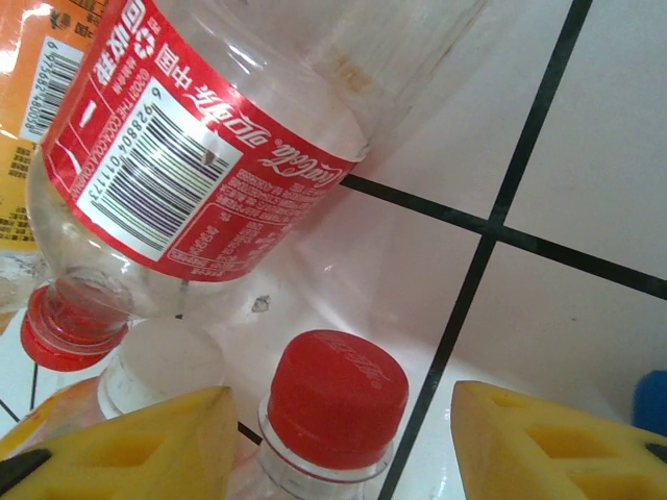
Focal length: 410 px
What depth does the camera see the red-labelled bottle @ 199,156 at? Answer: around 3.0 inches
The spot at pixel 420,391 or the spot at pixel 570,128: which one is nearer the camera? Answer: the spot at pixel 570,128
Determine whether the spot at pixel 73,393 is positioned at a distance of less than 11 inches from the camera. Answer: yep
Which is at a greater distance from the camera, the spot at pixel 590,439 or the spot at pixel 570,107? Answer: the spot at pixel 570,107
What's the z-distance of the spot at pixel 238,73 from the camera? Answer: around 2.6 inches
